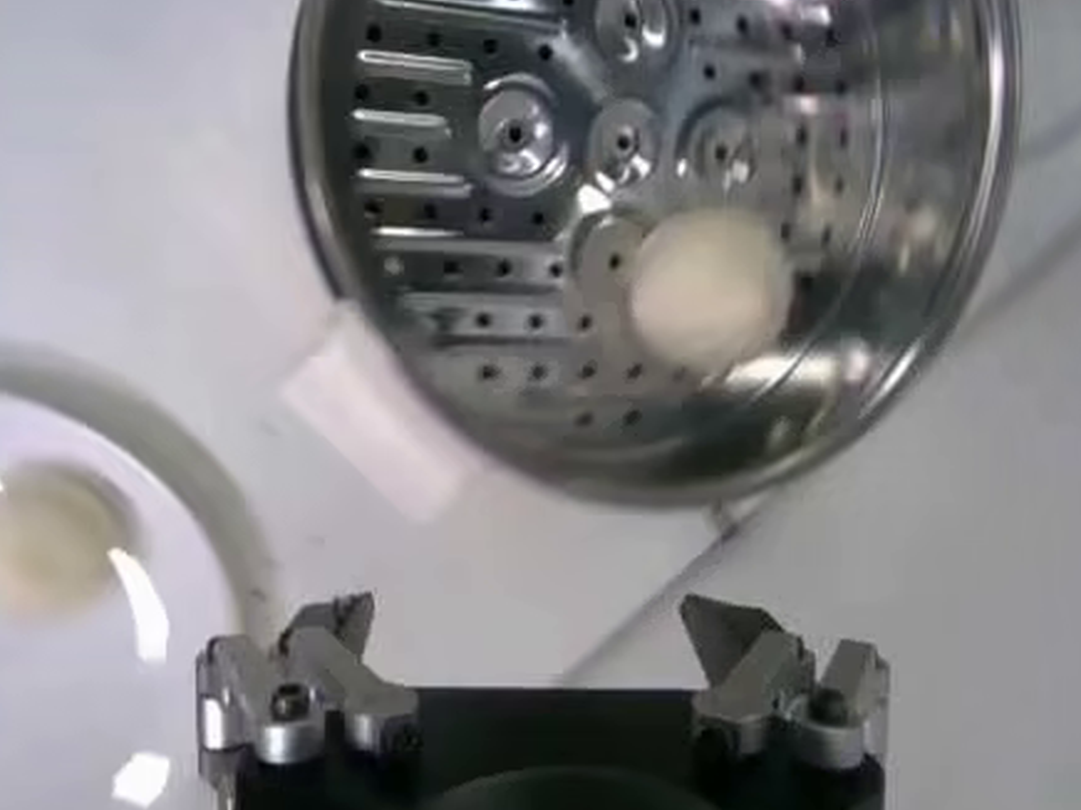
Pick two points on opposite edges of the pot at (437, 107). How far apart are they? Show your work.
True span ≈ 28.5 cm
Opposite edges: (311, 234), (992, 234)
Apparent span = 992 − 311 = 681 px
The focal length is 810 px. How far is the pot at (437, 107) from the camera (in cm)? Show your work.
Distance from the camera = focal length × true span / apparent span = 810 × 28.5 / 681 = 33.9 cm
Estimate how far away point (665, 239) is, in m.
0.362
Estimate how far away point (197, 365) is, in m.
0.469
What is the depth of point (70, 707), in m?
0.476
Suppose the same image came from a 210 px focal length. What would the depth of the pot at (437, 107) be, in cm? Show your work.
Distance from the camera = focal length × true span / apparent span = 210 × 28.5 / 681 = 8.8 cm
